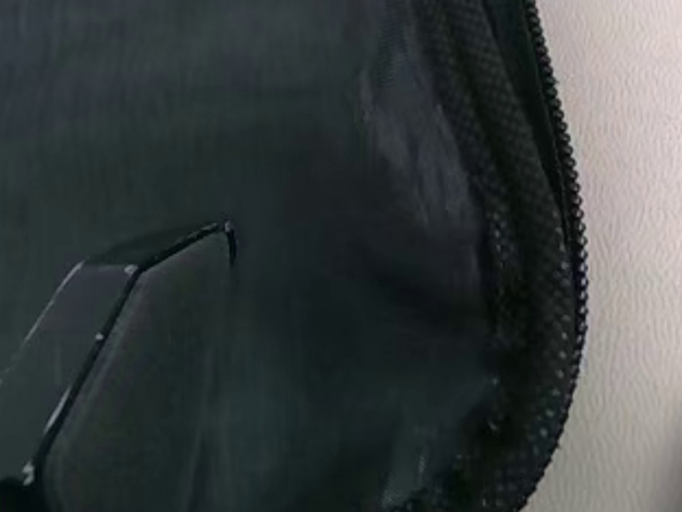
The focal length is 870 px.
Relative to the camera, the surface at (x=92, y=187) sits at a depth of 0.124 m.
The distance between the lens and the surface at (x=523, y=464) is 0.089 m.
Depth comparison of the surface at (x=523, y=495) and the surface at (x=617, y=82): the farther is the surface at (x=617, y=82).
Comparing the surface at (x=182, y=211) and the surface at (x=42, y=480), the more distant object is the surface at (x=182, y=211).
